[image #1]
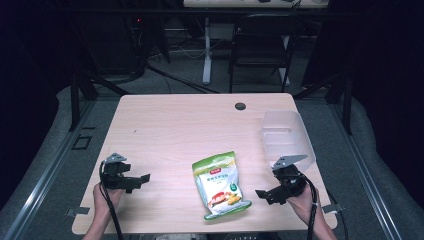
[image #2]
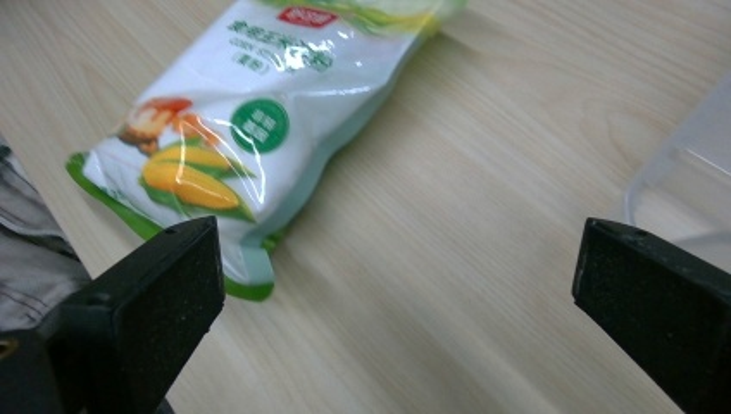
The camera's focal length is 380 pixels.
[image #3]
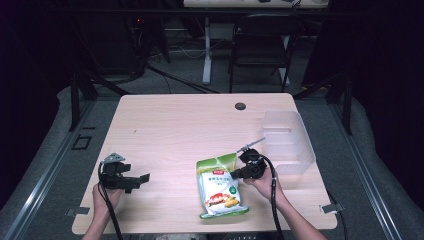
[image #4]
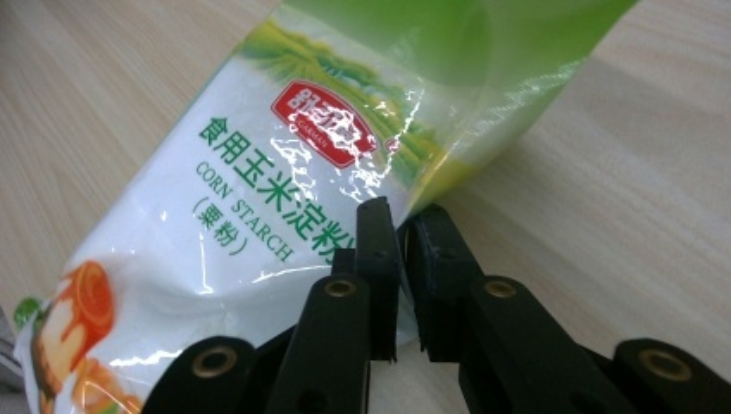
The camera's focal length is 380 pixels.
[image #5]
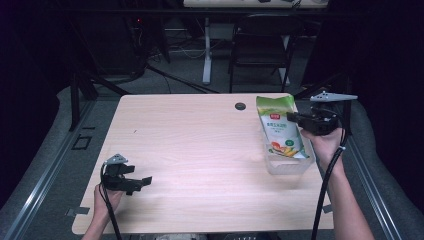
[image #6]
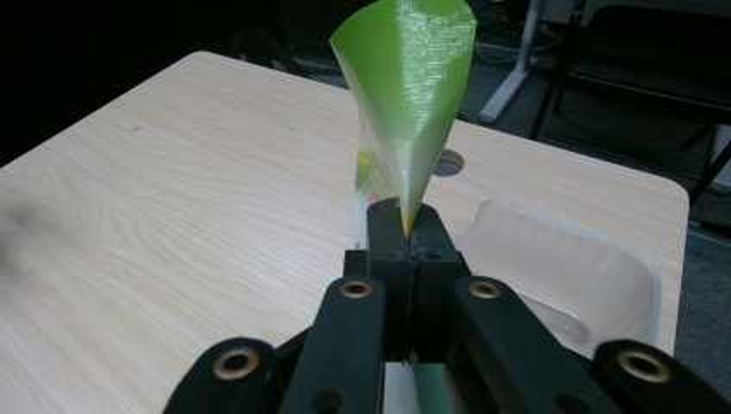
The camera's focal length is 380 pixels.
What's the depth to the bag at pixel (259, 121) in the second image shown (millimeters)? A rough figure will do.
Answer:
approx. 162mm
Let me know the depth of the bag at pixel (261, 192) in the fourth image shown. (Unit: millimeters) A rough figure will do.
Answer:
approx. 122mm
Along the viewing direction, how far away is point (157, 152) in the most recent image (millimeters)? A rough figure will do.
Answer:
approx. 520mm
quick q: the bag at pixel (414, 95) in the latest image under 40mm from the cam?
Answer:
no
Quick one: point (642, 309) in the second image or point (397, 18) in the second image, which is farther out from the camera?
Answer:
point (397, 18) in the second image
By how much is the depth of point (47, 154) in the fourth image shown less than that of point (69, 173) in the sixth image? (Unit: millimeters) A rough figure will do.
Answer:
299mm
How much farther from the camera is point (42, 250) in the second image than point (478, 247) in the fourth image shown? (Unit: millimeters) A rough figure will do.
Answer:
121mm
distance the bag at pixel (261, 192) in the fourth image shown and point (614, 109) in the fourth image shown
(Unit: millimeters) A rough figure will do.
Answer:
approx. 117mm
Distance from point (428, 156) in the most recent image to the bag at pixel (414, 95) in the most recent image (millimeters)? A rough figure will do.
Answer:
approx. 15mm
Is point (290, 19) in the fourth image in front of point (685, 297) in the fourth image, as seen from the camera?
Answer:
no
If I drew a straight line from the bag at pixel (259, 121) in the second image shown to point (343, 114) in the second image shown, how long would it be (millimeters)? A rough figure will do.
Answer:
approx. 39mm
